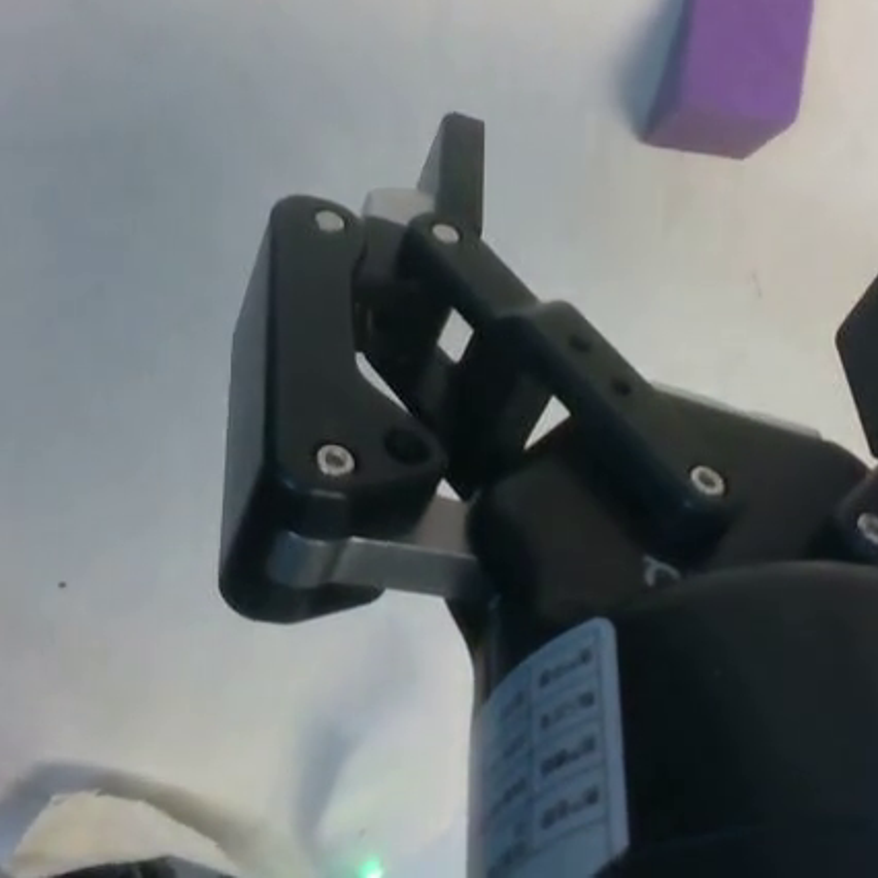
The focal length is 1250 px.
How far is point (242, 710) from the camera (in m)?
0.52
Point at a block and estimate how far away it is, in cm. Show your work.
Position in the image: (730, 85)
Edges: (676, 35), (804, 59)
Apparent span = √((804 − 676)² + (59 − 35)²) = 130 px
Actual span ≈ 3.1 cm
Distance from the camera = focal length × actual span ÷ apparent span = 1250 × 3.1 ÷ 130 = 29.8 cm
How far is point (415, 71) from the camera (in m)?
0.32
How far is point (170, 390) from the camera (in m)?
0.40
